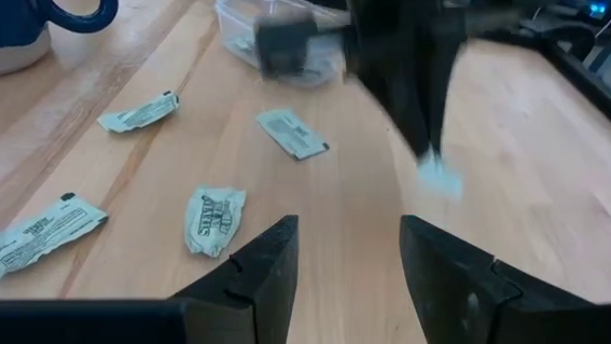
1. To slide the cup @ (x=12, y=5) to the horizontal centre of the photo, which way should it move, left or right?
right
2. With pixel columns counted from the left edge, is the centre column minus the handle @ (x=81, y=23)'s column negative or positive?
positive
3. From the camera's view, which way should the gripper move to reach the handle @ (x=81, y=23): left or right?
left
